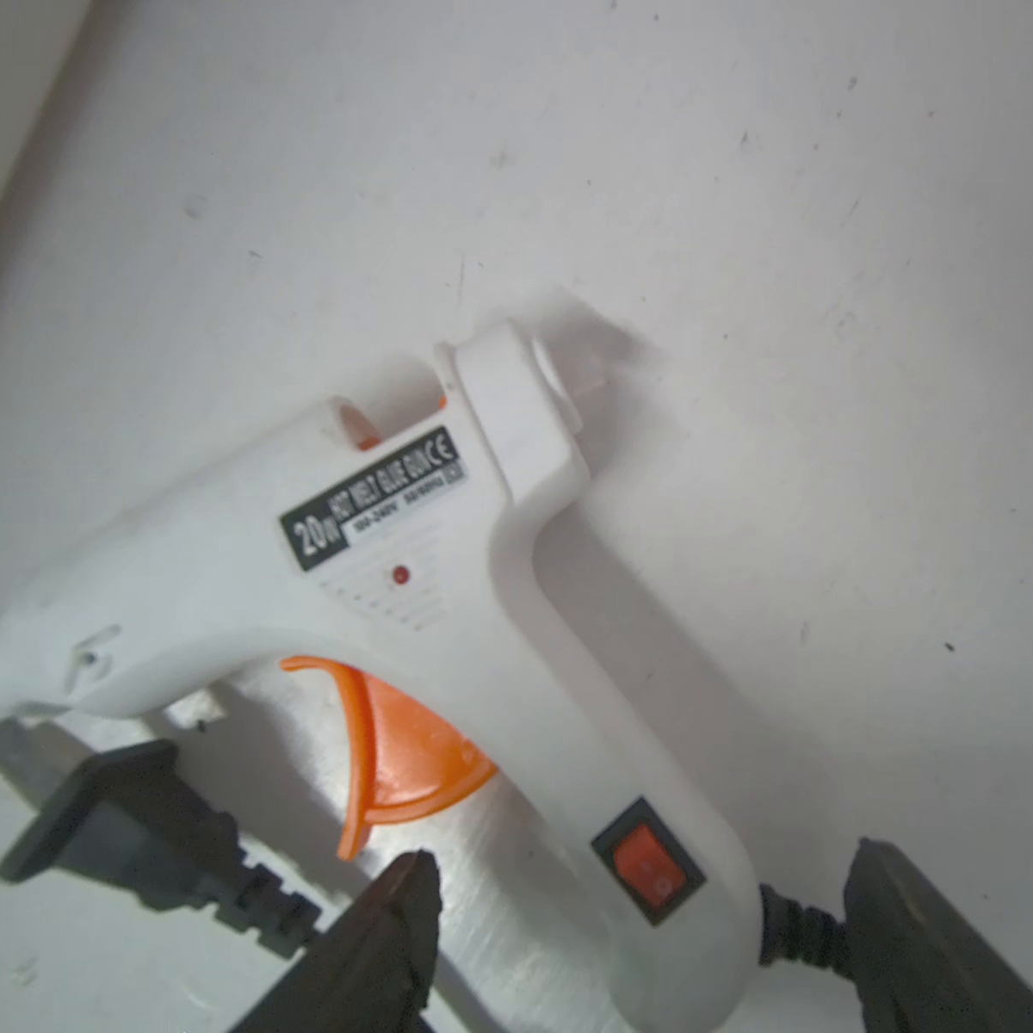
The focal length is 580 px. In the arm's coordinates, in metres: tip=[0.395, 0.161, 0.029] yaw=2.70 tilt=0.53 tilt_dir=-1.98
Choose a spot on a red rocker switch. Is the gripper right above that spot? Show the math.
Red rocker switch: at (651, 862)
Where the gripper would land: (609, 863)
Error right in the image ≈ 0.006 m
Error up in the image ≈ 0.003 m
Image right, in the arm's axes = (cos(yaw), sin(yaw)) = (cos(2.70), sin(2.70)) = (-0.904, 0.427)
Image up, in the arm's axes = (-sin(yaw), cos(yaw)) = (-0.427, -0.904)
Move = error right * image right + error up * image up = 0.006 * (-0.904, 0.427) + 0.003 * (-0.427, -0.904) = (-0.007, 0.000) m
New position = tip + move = (0.395, 0.161) + (-0.007, 0.000) = (0.388, 0.161) m
Distance to move = sqrt((-0.007)^2 + 0.000^2) = 0.007 m
Lined up (within 0.02 m)? 0.007 < 0.02, so yes
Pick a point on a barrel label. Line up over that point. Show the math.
Barrel label: at (371, 501)
Where the gripper would land: (609, 863)
Error right in the image ≈ -0.037 m
Error up in the image ≈ 0.054 m
Image right, in the arm's axes = (cos(yaw), sin(yaw)) = (cos(2.70), sin(2.70)) = (-0.904, 0.427)
Image up, in the arm's axes = (-sin(yaw), cos(yaw)) = (-0.427, -0.904)
Move = error right * image right + error up * image up = -0.037 * (-0.904, 0.427) + 0.054 * (-0.427, -0.904) = (0.010, -0.065) m
New position = tip + move = (0.395, 0.161) + (0.010, -0.065) = (0.405, 0.096) m
Distance to move = sqrt(0.010^2 + (-0.065)^2) = 0.066 m
Lined up before moving (within 0.02 m)? 0.066 >= 0.02, so no
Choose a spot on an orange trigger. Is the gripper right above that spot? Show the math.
Orange trigger: at (405, 751)
Where the gripper would land: (609, 863)
Error right in the image ≈ -0.038 m
Error up in the image ≈ 0.013 m
Image right, in the arm's axes = (cos(yaw), sin(yaw)) = (cos(2.70), sin(2.70)) = (-0.904, 0.427)
Image up, in the arm's axes = (-sin(yaw), cos(yaw)) = (-0.427, -0.904)
Move = error right * image right + error up * image up = -0.038 * (-0.904, 0.427) + 0.013 * (-0.427, -0.904) = (0.029, -0.028) m
New position = tip + move = (0.395, 0.161) + (0.029, -0.028) = (0.424, 0.133) m
Distance to move = sqrt(0.029^2 + (-0.028)^2) = 0.040 m
Lined up (within 0.02 m)? 0.040 >= 0.02, so no
